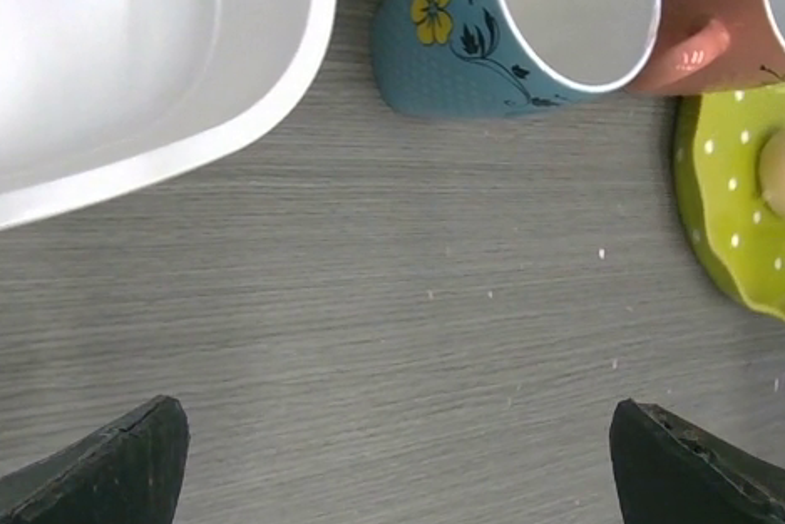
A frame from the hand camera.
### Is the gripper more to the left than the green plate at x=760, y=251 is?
yes

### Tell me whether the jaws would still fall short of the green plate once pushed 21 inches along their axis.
no

